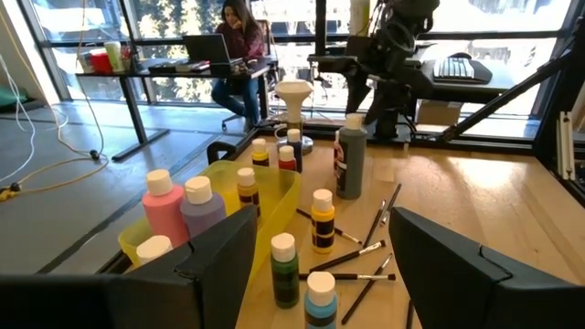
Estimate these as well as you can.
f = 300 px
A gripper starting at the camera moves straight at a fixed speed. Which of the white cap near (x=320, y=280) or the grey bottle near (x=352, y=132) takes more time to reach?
the grey bottle

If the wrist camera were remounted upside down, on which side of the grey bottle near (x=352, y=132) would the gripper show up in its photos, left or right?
right

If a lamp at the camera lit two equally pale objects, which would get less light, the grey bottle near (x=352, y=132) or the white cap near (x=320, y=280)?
the grey bottle

